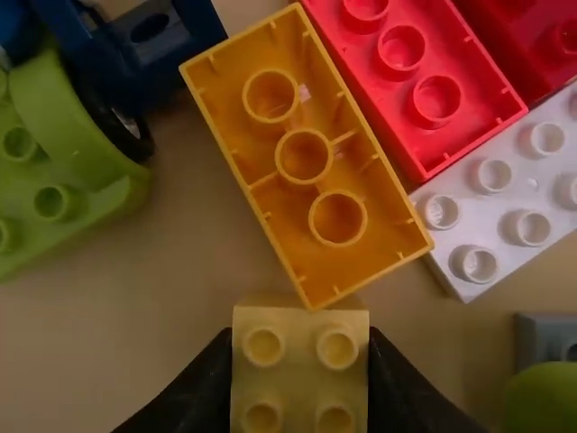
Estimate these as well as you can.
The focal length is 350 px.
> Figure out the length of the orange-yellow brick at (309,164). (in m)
Somewhere around 0.064 m.
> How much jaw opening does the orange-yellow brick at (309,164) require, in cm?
Around 3.1 cm, I'd say.
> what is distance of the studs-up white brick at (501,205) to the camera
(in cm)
Depth: 9.2 cm.
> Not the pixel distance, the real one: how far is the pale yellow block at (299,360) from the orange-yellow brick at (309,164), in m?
Approximately 0.047 m.
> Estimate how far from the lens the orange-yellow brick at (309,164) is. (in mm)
Maybe 87 mm.
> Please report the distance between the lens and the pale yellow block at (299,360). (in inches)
It's 3.2 in away.
